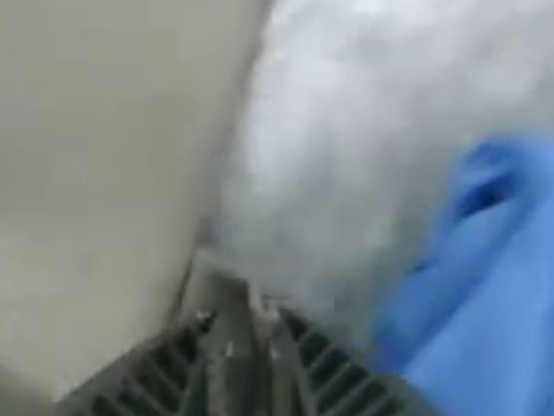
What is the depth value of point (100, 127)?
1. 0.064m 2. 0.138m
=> 2
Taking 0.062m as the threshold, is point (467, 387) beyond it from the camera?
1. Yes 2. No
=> 1
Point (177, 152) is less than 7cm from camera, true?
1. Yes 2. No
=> 2
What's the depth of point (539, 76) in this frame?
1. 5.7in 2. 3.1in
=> 1
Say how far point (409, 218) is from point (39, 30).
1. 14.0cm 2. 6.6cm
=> 2
